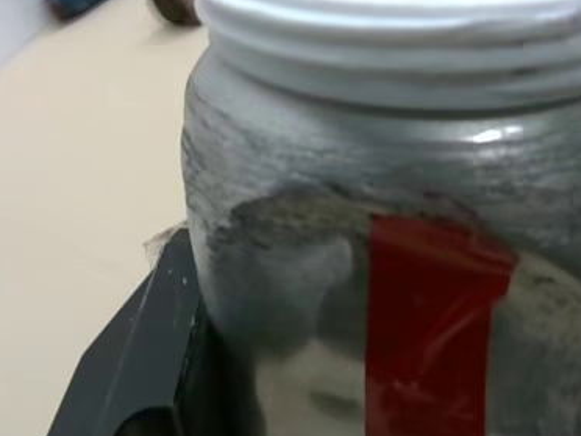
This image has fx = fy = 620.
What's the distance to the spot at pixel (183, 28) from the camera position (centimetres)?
Somewhere near 56.4 centimetres.

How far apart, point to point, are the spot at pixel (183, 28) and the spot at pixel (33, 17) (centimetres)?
Somewhere around 23.6 centimetres.

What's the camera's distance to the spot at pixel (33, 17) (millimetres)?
The camera is 693 millimetres from the spot at pixel (33, 17).

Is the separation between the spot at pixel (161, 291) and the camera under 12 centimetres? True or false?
true

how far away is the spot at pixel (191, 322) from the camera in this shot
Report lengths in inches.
It's 2.7 inches away.

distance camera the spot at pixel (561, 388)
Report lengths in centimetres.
5.9 centimetres.

